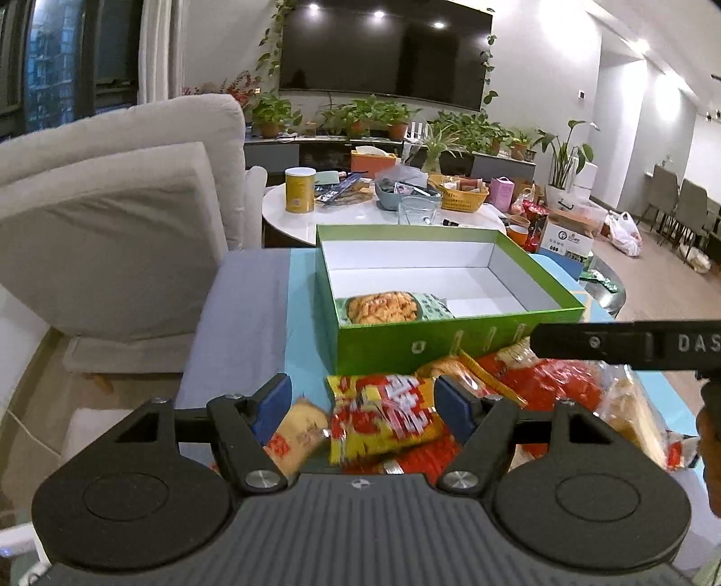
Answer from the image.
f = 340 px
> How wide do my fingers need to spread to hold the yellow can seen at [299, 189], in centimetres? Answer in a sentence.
To fit around the yellow can seen at [299, 189], the fingers should spread 8.0 cm.
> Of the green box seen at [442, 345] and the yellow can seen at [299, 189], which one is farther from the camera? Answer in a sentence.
Between the yellow can seen at [299, 189] and the green box seen at [442, 345], the object deeper in the scene is the yellow can.
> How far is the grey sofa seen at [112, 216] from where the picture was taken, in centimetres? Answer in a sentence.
From where the picture was taken, the grey sofa seen at [112, 216] is about 36.7 cm away.
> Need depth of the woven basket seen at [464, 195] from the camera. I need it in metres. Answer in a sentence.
The z-distance from the camera to the woven basket seen at [464, 195] is 0.982 m.
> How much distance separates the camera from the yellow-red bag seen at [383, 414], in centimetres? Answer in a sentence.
Relative to the camera, the yellow-red bag seen at [383, 414] sits at a depth of 22.6 cm.
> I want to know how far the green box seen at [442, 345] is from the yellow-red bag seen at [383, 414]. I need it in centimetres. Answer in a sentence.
The green box seen at [442, 345] and the yellow-red bag seen at [383, 414] sit about 9.9 cm from each other.
